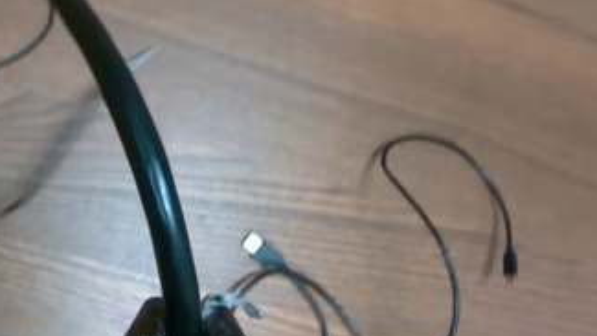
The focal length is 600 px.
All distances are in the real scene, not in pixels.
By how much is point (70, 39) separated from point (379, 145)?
12.13 inches

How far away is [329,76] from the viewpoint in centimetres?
59.0

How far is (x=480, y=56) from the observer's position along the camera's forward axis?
2.192 ft

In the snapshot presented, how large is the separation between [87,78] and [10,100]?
0.223 feet

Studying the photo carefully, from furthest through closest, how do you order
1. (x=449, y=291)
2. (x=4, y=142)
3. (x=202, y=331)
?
1. (x=449, y=291)
2. (x=4, y=142)
3. (x=202, y=331)

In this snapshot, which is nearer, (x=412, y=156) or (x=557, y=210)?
(x=412, y=156)

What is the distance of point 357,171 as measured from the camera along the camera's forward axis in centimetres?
58.7

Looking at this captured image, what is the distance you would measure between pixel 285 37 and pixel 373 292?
9.93 inches

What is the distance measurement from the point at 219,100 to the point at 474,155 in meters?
0.274

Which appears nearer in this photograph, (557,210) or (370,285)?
(370,285)

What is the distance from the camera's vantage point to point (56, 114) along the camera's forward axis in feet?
1.550

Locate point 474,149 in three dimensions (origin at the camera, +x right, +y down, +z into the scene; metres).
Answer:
(0.176, -0.020, 0.647)

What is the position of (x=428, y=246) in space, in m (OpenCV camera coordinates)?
(0.121, 0.074, 0.608)

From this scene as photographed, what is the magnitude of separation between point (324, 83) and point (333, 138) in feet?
0.178

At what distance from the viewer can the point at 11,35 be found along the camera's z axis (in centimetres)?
47.1

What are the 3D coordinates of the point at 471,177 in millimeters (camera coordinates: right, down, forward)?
(170, 8, 640)

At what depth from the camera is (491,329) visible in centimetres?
62.3

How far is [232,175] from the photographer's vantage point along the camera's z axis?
1.755ft

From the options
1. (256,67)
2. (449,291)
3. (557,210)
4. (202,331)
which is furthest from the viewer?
(557,210)

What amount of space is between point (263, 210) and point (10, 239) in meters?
0.217

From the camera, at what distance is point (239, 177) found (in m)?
0.537

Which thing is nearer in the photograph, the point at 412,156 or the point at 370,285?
the point at 370,285

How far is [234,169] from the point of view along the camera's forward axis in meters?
0.536
